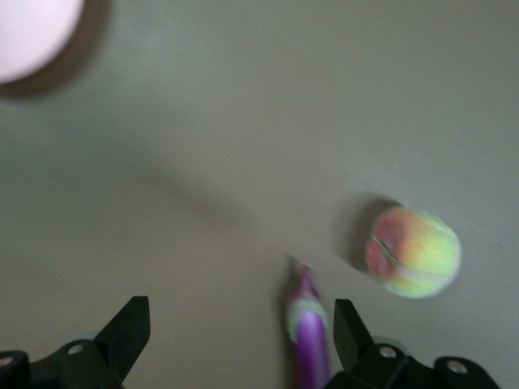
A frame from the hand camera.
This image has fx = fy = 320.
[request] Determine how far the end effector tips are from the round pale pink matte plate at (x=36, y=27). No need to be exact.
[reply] ~0.31 m
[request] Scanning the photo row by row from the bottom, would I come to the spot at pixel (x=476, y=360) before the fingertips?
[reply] yes
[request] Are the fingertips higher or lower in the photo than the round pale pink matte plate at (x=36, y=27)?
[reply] lower
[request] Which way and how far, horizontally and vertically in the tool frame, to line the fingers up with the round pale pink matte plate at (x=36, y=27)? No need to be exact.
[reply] left by 0.19 m; up by 0.20 m
